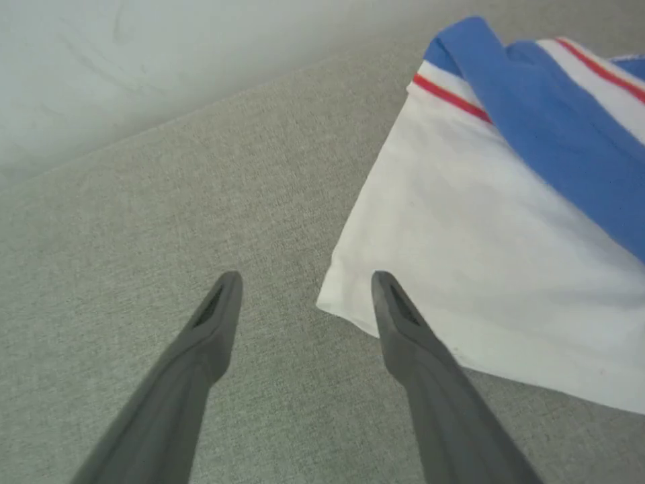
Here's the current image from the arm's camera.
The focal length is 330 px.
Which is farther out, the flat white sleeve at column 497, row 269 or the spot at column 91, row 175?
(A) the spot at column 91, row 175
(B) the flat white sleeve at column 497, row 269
(A) the spot at column 91, row 175

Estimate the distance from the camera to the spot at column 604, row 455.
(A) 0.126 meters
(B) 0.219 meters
(A) 0.126 meters

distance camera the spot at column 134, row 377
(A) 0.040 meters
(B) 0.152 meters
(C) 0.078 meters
(B) 0.152 meters

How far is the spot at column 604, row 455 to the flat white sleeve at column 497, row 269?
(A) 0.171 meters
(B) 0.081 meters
(B) 0.081 meters

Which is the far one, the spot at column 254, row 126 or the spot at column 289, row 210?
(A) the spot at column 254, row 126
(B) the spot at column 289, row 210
(A) the spot at column 254, row 126

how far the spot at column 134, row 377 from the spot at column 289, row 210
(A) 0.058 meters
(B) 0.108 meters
(B) 0.108 meters

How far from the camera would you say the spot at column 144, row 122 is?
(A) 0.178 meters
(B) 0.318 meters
(B) 0.318 meters

